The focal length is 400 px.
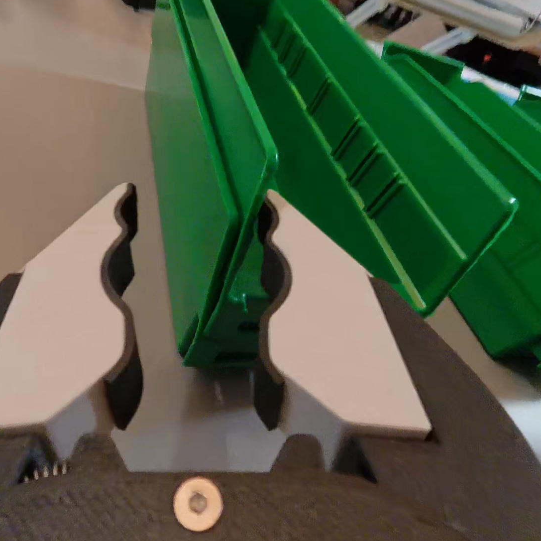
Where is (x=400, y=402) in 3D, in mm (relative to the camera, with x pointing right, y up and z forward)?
(20, -21, 73)

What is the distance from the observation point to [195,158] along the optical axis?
163 mm

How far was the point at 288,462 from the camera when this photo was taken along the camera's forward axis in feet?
0.206

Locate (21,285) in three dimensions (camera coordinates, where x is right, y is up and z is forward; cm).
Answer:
(-5.6, -0.3, 8.2)

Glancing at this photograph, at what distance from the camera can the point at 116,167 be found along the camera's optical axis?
0.878 ft

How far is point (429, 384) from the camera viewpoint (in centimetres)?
7.7

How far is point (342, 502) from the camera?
0.183 feet

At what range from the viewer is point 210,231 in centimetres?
14.3

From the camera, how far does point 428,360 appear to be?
3.22 inches

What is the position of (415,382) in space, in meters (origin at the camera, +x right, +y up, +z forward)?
(0.024, -0.019, 0.077)

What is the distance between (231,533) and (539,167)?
1.346ft

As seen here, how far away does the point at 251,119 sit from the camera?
0.410 feet

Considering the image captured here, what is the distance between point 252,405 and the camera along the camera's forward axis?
0.681 feet
